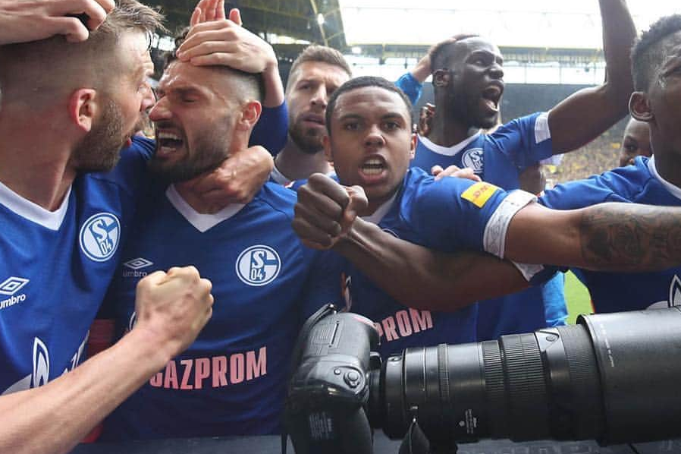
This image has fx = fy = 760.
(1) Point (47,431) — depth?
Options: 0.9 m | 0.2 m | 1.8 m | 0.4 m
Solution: 0.9 m
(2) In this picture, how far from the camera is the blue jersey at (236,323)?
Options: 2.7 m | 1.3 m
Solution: 1.3 m
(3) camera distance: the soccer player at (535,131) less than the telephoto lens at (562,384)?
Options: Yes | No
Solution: No
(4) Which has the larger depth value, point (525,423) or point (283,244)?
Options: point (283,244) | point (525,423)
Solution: point (283,244)
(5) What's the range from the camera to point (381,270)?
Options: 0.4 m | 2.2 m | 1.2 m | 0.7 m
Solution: 1.2 m
